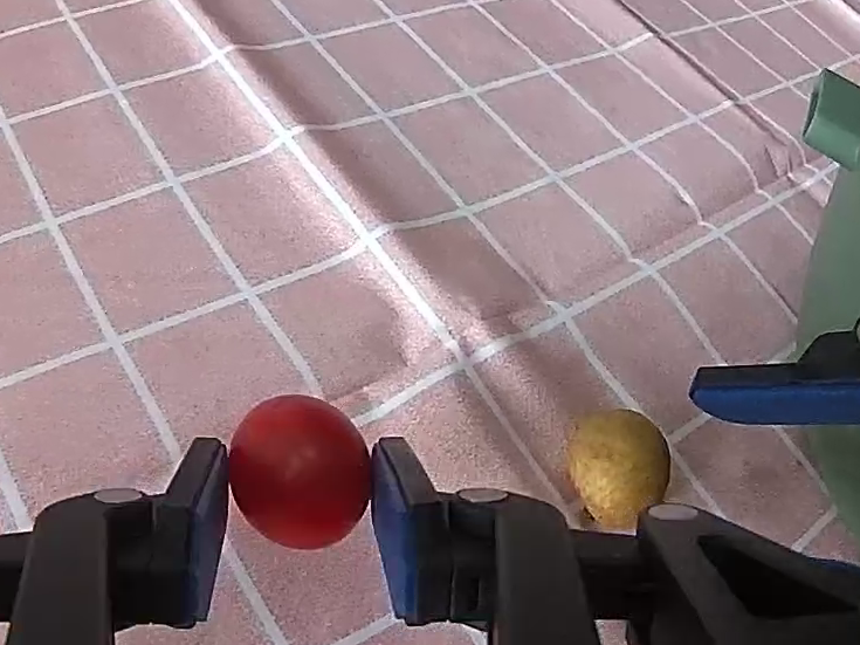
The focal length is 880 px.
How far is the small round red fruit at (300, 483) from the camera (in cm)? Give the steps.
Actual size ≈ 2.9 cm
Edge pixels: (300, 395), (300, 549)
Apparent size = 549 − 395 = 154 px
Distance = focal length × actual size ÷ apparent size = 880 × 2.9 ÷ 154 = 16.6 cm
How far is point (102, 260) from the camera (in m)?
0.235
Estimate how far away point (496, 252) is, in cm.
25.6
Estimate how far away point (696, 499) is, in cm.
20.7
